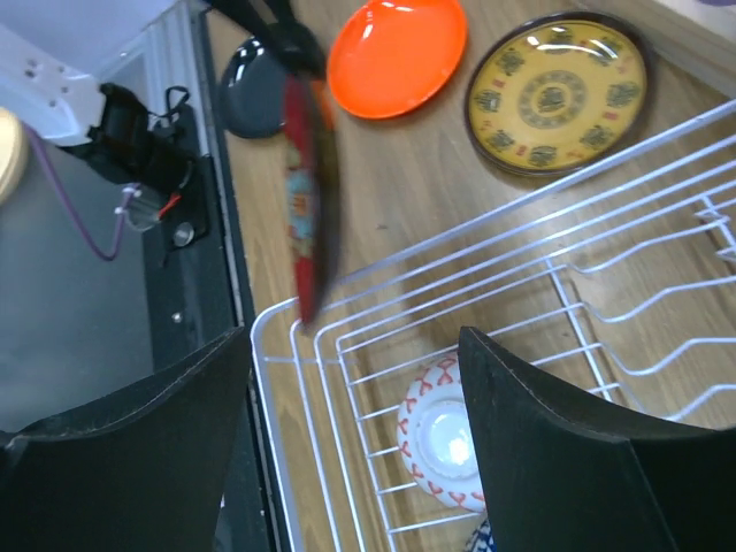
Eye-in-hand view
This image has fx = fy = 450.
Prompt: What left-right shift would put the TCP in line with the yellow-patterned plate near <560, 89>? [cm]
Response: Approximately 17.2 cm right.

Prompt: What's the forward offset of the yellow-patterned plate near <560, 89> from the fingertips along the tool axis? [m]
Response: That'd be 0.292 m.

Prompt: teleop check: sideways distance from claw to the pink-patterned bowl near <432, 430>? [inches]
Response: Around 1.8 in right.

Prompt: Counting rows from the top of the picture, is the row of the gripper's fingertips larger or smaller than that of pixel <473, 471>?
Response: The row number is smaller for the gripper's fingertips.

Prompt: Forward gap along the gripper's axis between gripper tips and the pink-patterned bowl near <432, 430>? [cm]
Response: About 3.3 cm, forward only.

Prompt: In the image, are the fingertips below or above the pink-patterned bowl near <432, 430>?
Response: The fingertips appear above the pink-patterned bowl near <432, 430> in the image.

